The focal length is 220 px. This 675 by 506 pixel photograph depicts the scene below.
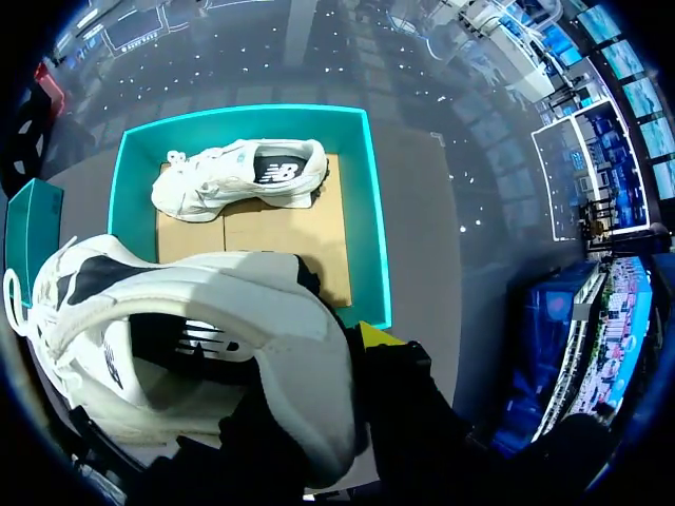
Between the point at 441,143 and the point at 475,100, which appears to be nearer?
the point at 441,143

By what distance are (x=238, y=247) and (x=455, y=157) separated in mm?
548

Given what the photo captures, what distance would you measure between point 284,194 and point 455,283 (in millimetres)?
412

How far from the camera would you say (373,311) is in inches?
11.68

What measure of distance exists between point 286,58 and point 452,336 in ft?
2.612

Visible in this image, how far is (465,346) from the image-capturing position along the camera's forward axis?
487 mm

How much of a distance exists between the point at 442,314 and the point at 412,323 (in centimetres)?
8.2

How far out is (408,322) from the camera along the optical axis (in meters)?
0.426

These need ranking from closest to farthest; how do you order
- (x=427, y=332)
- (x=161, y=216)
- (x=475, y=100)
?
(x=161, y=216) → (x=427, y=332) → (x=475, y=100)

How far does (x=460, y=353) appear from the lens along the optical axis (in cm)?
48.1

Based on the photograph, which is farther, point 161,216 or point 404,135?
point 404,135

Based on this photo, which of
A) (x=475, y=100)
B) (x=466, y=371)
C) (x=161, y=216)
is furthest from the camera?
(x=475, y=100)

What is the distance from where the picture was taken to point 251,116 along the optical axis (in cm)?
25.0

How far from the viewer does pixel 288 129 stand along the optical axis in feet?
0.977

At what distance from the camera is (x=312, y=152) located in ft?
0.923

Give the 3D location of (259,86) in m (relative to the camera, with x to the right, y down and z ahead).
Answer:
(-0.181, -0.343, 0.381)

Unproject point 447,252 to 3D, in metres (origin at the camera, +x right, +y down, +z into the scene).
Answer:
(0.238, 0.022, 0.466)

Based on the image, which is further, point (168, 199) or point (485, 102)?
point (485, 102)

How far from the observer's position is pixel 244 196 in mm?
280

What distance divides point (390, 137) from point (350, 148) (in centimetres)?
17.4

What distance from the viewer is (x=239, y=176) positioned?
9.31 inches

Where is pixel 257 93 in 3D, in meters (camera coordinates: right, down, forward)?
(-0.182, -0.322, 0.379)

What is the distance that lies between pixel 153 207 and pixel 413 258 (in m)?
0.514
